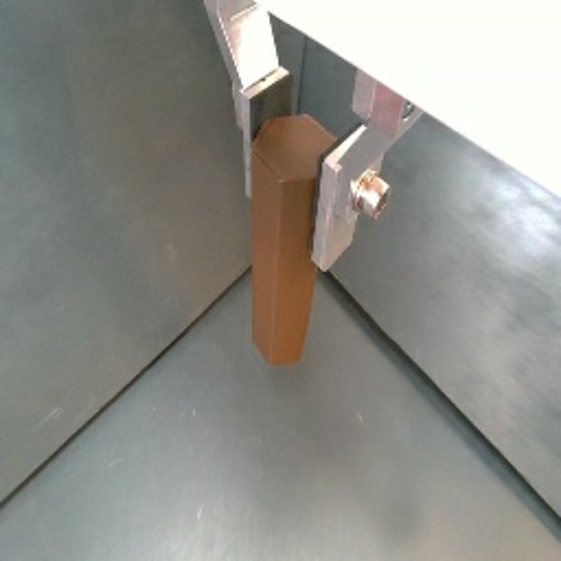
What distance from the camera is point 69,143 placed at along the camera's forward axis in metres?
0.22

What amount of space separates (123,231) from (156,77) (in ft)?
0.28

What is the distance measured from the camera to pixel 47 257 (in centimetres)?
21.8

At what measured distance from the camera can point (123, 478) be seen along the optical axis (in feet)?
0.77

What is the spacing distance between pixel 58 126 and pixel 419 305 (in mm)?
271

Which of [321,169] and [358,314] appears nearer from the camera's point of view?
[321,169]

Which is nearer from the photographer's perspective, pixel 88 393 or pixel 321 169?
pixel 321 169

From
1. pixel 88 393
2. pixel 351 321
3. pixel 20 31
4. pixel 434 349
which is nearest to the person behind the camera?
pixel 20 31

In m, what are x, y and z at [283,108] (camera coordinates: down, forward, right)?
(-0.054, 0.142, 0.004)

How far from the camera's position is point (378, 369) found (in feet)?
0.92

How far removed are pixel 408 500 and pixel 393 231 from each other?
151 mm

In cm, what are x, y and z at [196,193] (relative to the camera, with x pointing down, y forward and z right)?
(-5.3, 27.0, -6.1)

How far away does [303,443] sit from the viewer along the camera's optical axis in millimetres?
251

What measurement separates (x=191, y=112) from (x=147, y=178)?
0.170 feet

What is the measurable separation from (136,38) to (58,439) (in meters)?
0.21

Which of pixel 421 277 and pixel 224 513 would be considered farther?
pixel 421 277

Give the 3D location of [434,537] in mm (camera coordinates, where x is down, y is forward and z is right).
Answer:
(129, 230, 109)

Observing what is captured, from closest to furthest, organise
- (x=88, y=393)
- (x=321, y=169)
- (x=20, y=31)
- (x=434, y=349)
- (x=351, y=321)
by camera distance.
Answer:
(x=321, y=169) → (x=20, y=31) → (x=88, y=393) → (x=434, y=349) → (x=351, y=321)

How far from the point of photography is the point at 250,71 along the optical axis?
0.13 meters

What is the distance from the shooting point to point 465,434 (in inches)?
10.26

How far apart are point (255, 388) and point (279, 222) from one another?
157 millimetres

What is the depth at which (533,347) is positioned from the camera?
0.770 ft

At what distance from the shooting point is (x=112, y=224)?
9.36 inches
